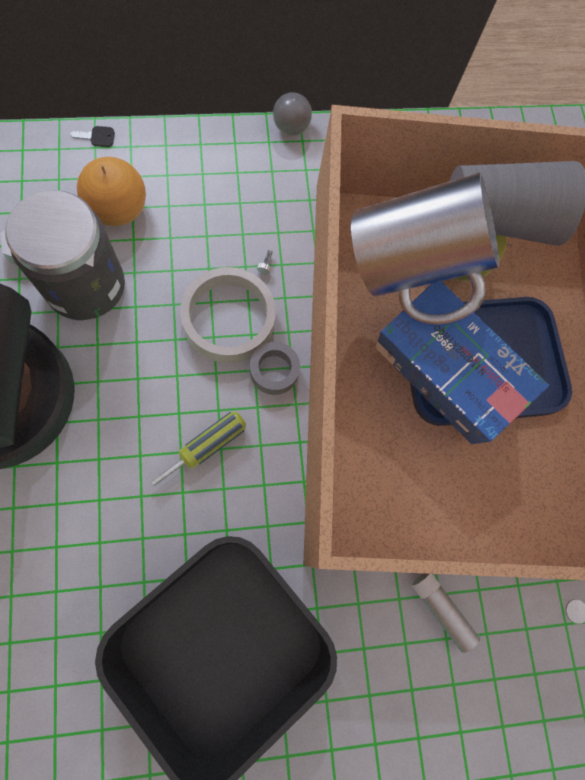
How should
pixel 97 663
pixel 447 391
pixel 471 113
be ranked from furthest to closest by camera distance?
pixel 471 113
pixel 447 391
pixel 97 663

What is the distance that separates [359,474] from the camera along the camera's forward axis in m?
0.55

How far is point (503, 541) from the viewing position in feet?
1.79

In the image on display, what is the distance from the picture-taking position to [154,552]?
524 millimetres

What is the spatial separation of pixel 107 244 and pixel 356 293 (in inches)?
9.78

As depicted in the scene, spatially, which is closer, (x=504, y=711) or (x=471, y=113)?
(x=504, y=711)

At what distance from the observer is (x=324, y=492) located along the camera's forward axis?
43.0 centimetres

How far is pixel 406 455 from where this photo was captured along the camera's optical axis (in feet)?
1.84

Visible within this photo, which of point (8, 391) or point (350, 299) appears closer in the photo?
point (8, 391)

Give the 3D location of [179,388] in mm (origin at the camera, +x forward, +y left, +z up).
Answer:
(566, 110, 2)

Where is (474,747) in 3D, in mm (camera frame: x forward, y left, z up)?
(501, -157, -308)

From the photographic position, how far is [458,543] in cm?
54.3

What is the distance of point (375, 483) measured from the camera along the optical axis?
21.76 inches

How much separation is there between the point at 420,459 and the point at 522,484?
102 millimetres

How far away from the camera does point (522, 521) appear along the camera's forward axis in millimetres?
554

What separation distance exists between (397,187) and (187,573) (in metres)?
0.45

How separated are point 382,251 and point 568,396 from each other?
260 millimetres
